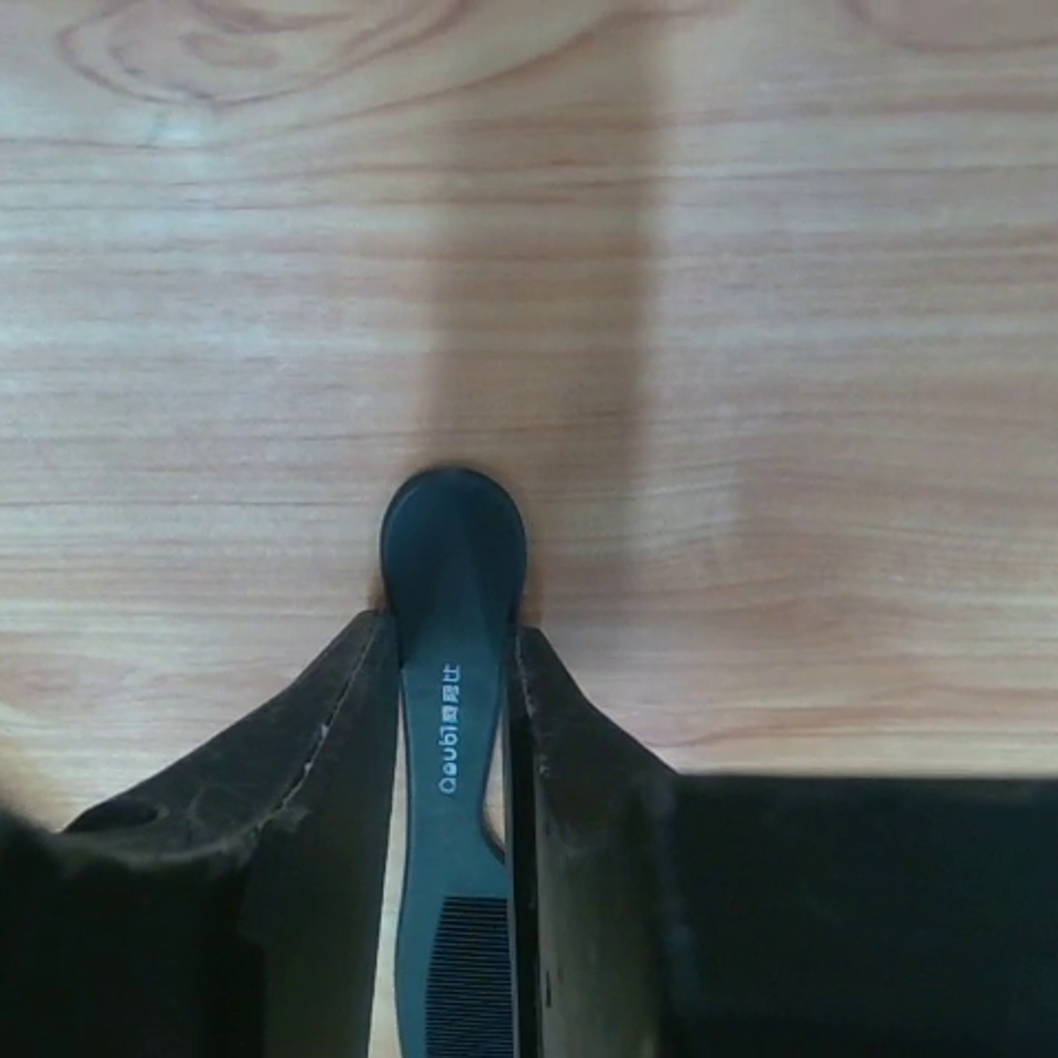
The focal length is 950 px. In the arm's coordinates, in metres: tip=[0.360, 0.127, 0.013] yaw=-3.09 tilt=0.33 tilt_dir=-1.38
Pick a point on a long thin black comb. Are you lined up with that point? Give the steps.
Long thin black comb: at (452, 541)
Where the gripper would land: (448, 637)
Gap right in the picture ≈ 0.001 m
Gap up in the picture ≈ 0.019 m
Picture right, in the arm's axes = (cos(yaw), sin(yaw)) = (cos(-3.09), sin(-3.09)) = (-0.999, -0.052)
Picture up, in the arm's axes = (-sin(yaw), cos(yaw)) = (0.052, -0.999)
Move = gap right * picture right + gap up * picture up = 0.001 * (-0.999, -0.052) + 0.019 * (0.052, -0.999) = (0.000, -0.019) m
New position = tip + move = (0.360, 0.127) + (0.000, -0.019) = (0.360, 0.108) m
Length of the move = sqrt(0.000^2 + (-0.019)^2) = 0.019 m
Lined up (within 0.02 m)? 0.019 < 0.02, so yes
